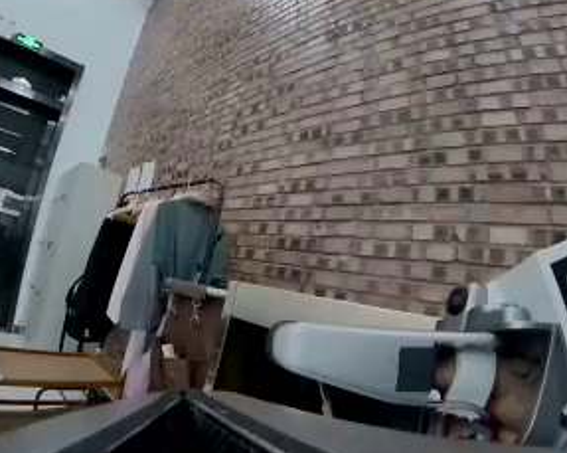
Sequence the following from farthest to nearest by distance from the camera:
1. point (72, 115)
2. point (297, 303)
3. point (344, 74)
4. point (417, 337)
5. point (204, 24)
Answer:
1. point (72, 115)
2. point (204, 24)
3. point (344, 74)
4. point (297, 303)
5. point (417, 337)

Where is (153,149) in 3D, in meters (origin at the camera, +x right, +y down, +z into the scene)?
(-0.998, -0.638, 2.190)

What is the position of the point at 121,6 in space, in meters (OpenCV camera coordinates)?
(-1.942, -3.107, 3.208)

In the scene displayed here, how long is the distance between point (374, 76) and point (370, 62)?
0.265ft

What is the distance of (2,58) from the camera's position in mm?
2112

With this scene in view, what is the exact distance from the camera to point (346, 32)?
137.8 cm

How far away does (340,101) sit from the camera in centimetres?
130.2

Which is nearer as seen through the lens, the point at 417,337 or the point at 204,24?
the point at 417,337

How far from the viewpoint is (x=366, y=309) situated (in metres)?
0.501

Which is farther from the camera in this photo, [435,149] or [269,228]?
[269,228]

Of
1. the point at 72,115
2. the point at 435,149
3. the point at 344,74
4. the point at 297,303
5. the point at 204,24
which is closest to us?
the point at 297,303

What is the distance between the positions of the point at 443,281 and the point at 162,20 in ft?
12.549

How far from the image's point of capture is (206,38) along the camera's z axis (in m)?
2.180

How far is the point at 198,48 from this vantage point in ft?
7.292

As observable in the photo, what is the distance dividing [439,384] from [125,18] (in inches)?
187.81

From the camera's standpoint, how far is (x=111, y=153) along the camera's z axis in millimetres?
2768

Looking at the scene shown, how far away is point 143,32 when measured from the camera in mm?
3370

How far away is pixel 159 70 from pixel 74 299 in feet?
7.580

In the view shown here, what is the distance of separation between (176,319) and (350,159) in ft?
2.860

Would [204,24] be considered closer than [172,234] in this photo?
No

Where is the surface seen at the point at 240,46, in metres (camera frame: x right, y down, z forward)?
(-0.221, -1.200, 1.862)

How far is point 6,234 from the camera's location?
7.397ft

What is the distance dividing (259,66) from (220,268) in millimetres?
1195
